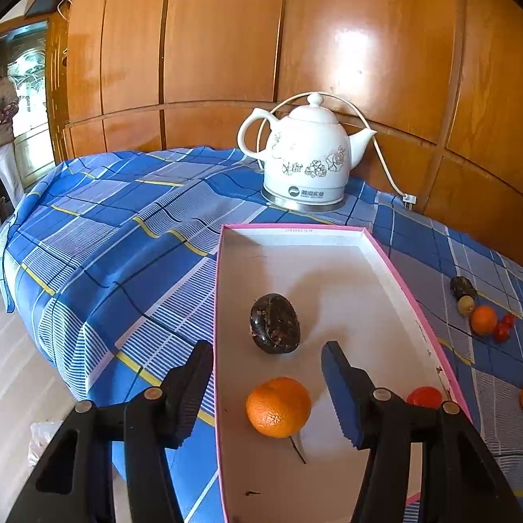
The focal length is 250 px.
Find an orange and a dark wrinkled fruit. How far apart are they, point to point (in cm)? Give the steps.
Orange: at (278, 407), depth ≈ 13.1 cm
Dark wrinkled fruit: at (273, 318), depth ≈ 18.3 cm
Offset across the image ≈ 4.6 cm
Depth offset = 18.3 - 13.1 = 5.2 cm
Straight-line distance = √(offset across the image² + depth offset²) = √(4.6² + 5.2²) = 6.9 cm
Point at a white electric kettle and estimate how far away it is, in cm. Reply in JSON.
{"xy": [309, 155], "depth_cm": 33.2}
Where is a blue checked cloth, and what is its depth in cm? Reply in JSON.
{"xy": [108, 253], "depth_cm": 26.3}
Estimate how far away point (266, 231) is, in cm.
29.6
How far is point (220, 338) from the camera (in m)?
0.201
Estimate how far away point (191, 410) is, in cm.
7.9
